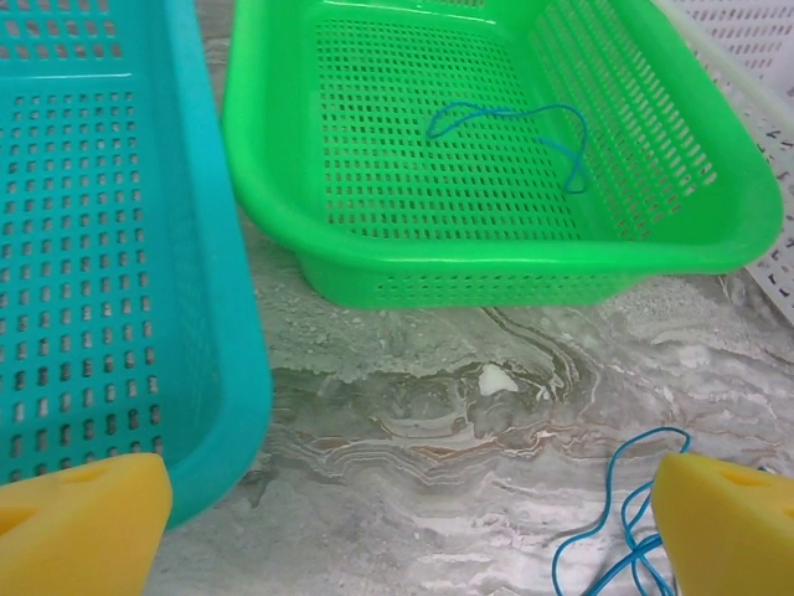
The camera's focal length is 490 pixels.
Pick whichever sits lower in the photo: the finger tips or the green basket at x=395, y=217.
The finger tips are lower in the photo.
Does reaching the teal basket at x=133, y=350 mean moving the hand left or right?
Confirmed: left.
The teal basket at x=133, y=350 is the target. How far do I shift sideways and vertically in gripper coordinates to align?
Go 0.133 m to the left and 0.052 m down.
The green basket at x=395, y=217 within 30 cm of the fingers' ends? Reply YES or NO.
YES.
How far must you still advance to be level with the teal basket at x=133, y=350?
Around 0.130 m to go.
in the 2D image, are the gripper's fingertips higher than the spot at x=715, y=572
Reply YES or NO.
YES.
